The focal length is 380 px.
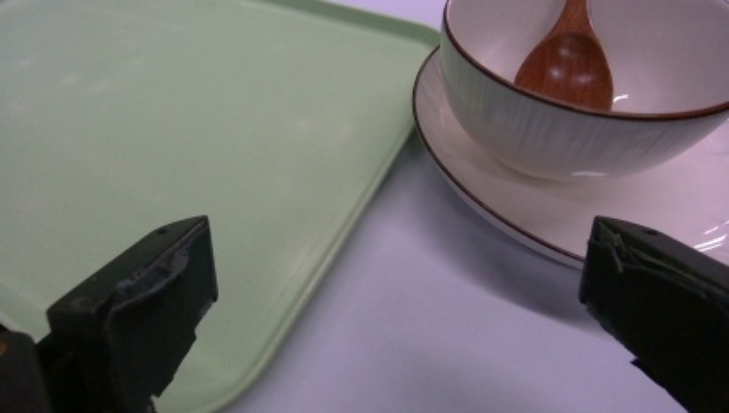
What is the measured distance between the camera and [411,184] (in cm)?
19.4

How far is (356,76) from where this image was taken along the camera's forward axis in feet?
0.796

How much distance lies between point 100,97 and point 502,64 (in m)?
0.245

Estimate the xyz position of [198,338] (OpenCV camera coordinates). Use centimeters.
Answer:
(-6.6, 5.2, 14.8)

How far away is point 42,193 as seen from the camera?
19.1 centimetres

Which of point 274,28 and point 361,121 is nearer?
point 361,121

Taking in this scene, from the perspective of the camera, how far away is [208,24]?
285 millimetres

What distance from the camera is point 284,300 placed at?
156 millimetres

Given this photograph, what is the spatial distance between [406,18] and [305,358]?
0.260 m

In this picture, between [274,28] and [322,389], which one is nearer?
[322,389]

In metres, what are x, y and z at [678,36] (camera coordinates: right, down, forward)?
(0.139, -0.075, 0.164)

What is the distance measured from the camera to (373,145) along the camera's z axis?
0.206m

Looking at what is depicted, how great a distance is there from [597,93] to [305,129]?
14.6 centimetres

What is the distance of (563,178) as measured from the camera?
149 millimetres

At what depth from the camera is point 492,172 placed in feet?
0.620

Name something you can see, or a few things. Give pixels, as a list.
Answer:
- plate (516,214)

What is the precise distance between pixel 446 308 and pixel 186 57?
24.0 cm
